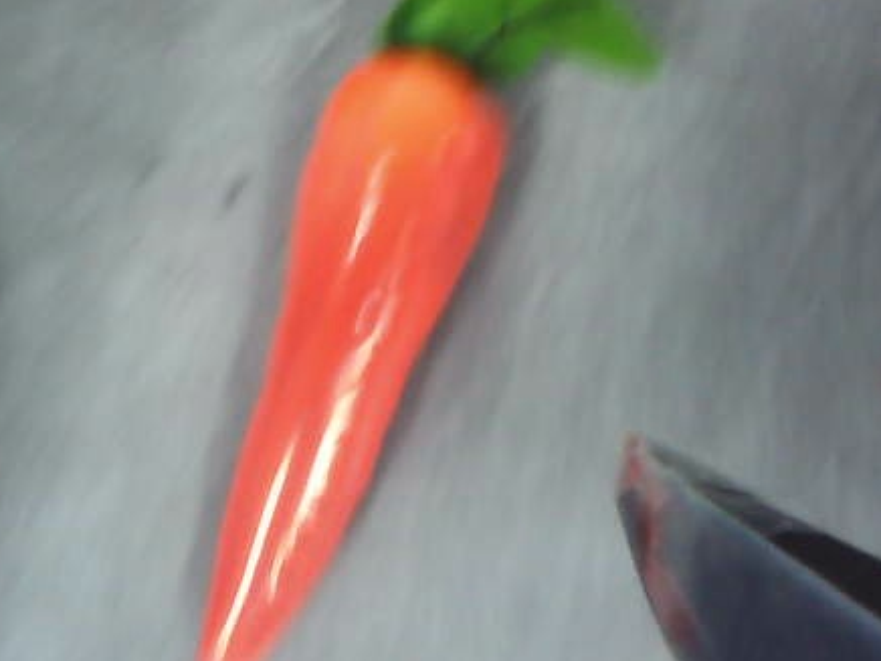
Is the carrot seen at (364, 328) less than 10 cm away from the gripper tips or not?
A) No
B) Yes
B
